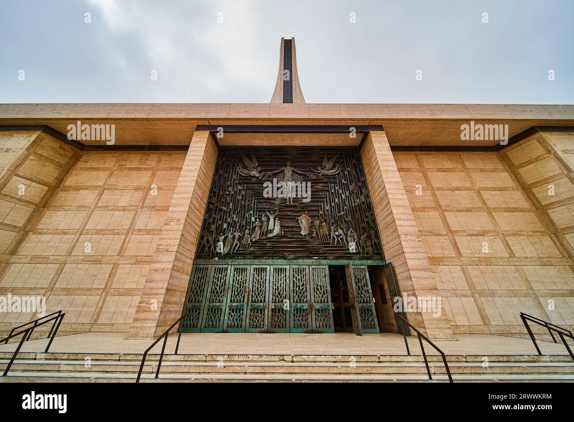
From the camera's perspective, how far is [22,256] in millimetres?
7340

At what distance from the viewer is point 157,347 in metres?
4.26

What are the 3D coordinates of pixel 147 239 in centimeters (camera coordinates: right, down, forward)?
(-495, 101, 782)

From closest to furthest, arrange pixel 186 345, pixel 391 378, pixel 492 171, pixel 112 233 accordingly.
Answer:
pixel 391 378 < pixel 186 345 < pixel 112 233 < pixel 492 171

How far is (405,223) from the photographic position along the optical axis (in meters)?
6.84

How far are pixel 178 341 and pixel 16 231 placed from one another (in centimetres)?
844

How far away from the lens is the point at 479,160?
31.7ft

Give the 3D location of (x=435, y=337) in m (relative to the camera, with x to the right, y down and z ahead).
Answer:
(3.60, 3.09, 5.36)

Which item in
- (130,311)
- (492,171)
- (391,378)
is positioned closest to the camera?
(391,378)

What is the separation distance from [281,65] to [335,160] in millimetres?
16510

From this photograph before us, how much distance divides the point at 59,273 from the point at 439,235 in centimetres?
1302

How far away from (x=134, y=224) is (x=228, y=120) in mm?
5206

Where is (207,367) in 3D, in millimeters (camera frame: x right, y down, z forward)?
(-1193, 2356, 3322)

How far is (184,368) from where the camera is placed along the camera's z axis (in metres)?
3.29

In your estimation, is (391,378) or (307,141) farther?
(307,141)

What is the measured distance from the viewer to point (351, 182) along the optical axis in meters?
8.85

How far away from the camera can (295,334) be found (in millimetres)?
6070

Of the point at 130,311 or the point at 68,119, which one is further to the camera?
the point at 68,119

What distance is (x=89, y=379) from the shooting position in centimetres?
288

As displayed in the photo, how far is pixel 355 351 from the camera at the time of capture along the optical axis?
390cm

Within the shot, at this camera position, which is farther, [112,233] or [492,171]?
[492,171]

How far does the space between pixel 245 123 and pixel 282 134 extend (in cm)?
151

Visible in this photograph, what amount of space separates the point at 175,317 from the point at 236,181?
5.09m
